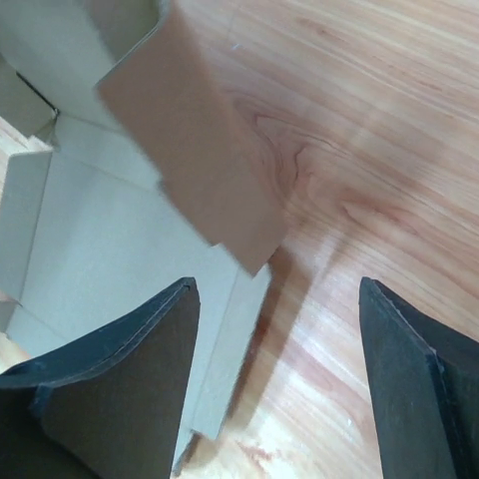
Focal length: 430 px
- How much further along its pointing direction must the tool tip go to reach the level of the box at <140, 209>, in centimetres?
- 11.8 cm.
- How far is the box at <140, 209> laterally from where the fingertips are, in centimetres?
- 8.8 cm to the left.
